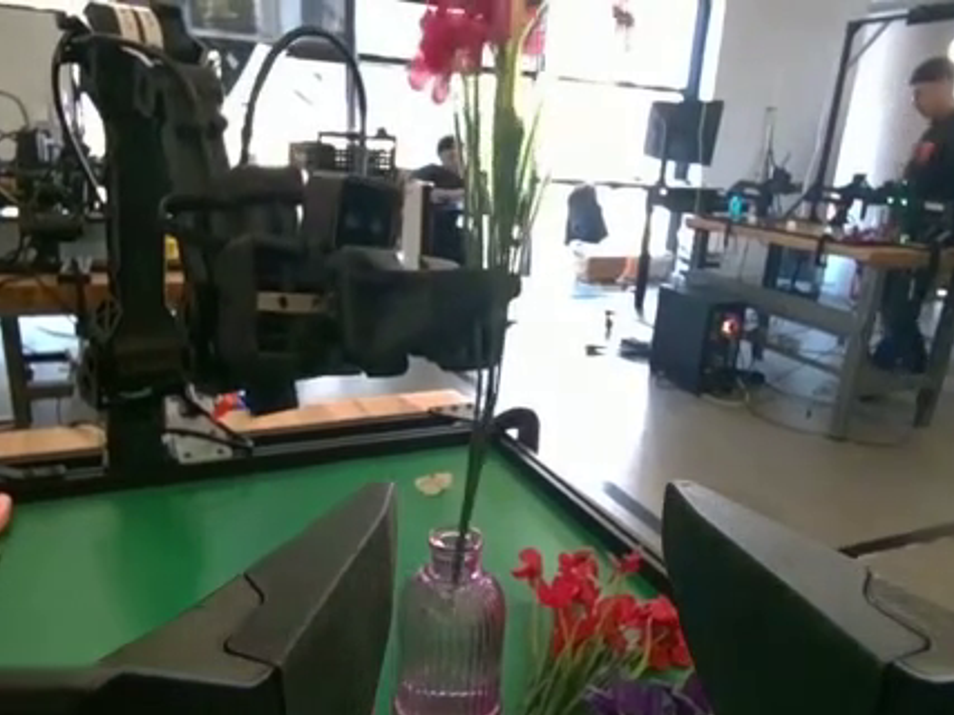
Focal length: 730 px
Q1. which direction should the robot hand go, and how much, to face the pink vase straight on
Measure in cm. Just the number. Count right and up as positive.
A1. (-2.7, -17.1)

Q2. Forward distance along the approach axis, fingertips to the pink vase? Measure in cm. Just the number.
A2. 21.1

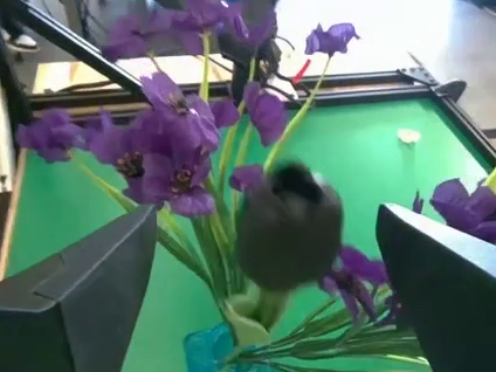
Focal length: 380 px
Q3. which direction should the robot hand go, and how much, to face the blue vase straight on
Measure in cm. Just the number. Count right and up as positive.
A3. (-3.4, -18.4)

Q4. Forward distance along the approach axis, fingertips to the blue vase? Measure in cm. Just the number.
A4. 13.0

